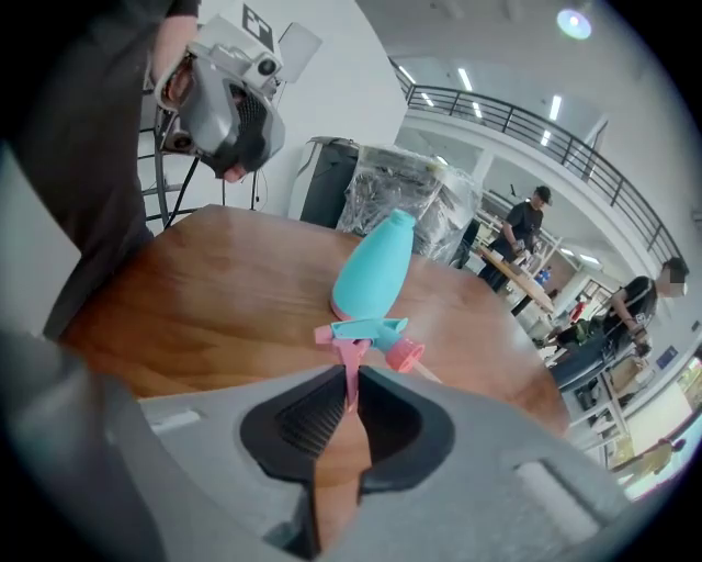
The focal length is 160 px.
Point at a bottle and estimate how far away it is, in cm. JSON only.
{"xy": [369, 283], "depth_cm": 17.1}
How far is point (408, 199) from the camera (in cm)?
52.4
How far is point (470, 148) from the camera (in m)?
2.58
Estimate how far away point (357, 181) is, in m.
0.62
